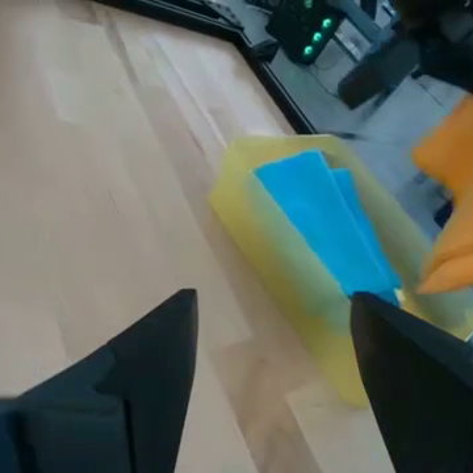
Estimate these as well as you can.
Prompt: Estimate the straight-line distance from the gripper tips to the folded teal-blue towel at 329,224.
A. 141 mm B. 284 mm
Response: B

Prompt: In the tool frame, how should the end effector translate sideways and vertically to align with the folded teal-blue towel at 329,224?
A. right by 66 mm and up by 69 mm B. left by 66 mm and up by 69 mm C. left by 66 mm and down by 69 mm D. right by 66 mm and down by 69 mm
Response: D

